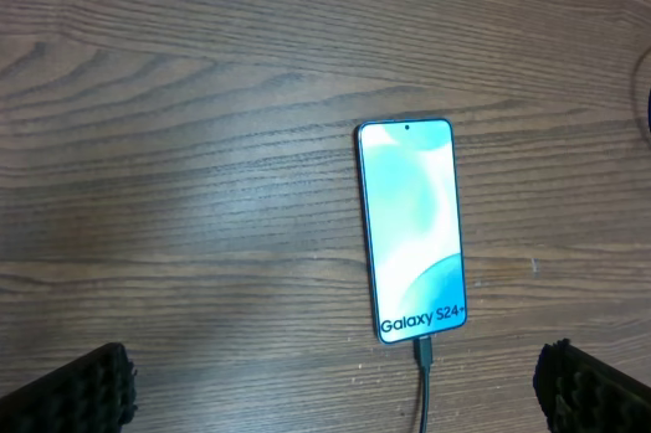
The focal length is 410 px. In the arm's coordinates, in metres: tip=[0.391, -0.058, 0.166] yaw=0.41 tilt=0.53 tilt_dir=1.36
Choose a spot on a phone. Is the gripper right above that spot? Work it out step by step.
Phone: at (406, 159)
Going straight down, the gripper lands at: (237, 268)
Gap right in the picture ~ 0.115 m
Gap up in the picture ~ 0.074 m
Picture right, in the arm's axes = (cos(yaw), sin(yaw)) = (cos(0.41), sin(0.41)) = (0.917, 0.399)
Picture up, in the arm's axes = (-sin(yaw), cos(yaw)) = (-0.399, 0.917)
Move = gap right * picture right + gap up * picture up = 0.115 * (0.917, 0.399) + 0.074 * (-0.399, 0.917) = (0.076, 0.114) m
Goal = tip + move = (0.391, -0.058) + (0.076, 0.114) = (0.467, 0.056) m
Distance to move = sqrt(0.076**2 + 0.114**2) = 0.137 m
Lined up (within 0.02 m)? 0.137 >= 0.02, so no
